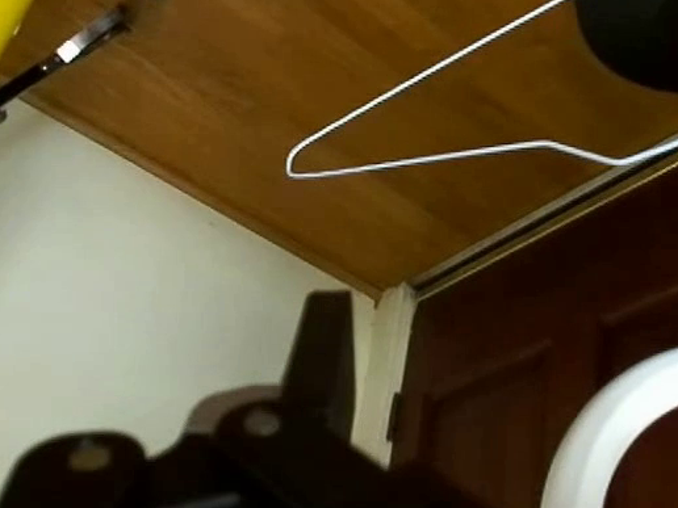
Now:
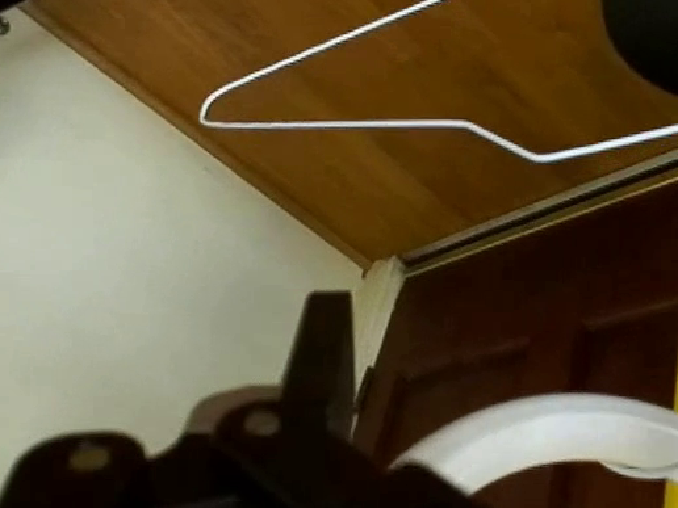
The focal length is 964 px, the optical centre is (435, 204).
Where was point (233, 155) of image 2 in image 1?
[235, 206]
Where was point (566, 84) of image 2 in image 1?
[551, 94]
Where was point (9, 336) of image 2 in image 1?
[50, 413]
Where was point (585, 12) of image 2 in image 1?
[561, 24]
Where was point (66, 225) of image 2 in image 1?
[87, 297]
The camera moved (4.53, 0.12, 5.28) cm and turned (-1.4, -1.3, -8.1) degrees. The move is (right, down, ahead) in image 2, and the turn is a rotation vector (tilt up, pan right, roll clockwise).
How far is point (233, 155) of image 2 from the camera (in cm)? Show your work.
Same point in image 1: (235, 206)
Lens distortion: small
With the camera's turn undone = (235, 206) rotated by (1.4, 1.3, 8.1) degrees = (261, 156)
Disparity in x = 261 - 233 = 28 px
Pixels from centre = 261 - 435 = -174 px
Depth = (focal length * move right - pixels from centre * move ahead) / disparity = (964 * 4.53 - (-174) * 5.28) / 28 = (4366.92 - (-918.72)) / 28 = 5285.64 / 28 = 188.8 cm
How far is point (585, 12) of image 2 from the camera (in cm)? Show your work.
Same point in image 1: (561, 24)
Lens distortion: small
With the camera's turn undone = (561, 24) rotated by (1.4, 1.3, 8.1) degrees = (610, 20)
Disparity in x = 610 - 585 = 25 px
Pixels from centre = 610 - 435 = 175 px
Depth = (focal length * move right - pixels from centre * move ahead) / disparity = (964 * 4.53 - 175 * 5.28) / 25 = (4366.92 - 924) / 25 = 3442.92 / 25 = 137.7 cm
